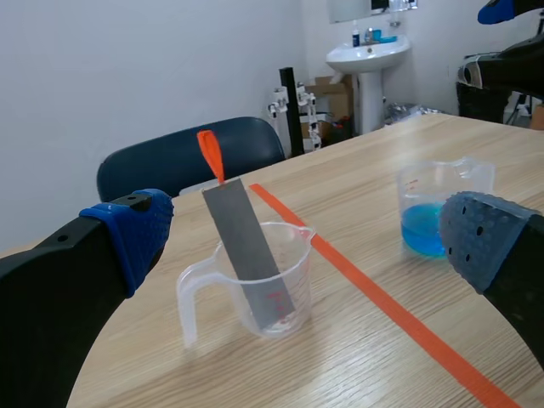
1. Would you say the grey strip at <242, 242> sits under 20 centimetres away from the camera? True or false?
False.
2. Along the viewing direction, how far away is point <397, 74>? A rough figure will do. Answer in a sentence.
The depth of point <397, 74> is 247 centimetres.
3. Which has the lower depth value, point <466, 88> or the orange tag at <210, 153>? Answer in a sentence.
Of the orange tag at <210, 153> and point <466, 88>, the one nearer the lens is the orange tag at <210, 153>.
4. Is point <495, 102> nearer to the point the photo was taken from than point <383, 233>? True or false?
False.
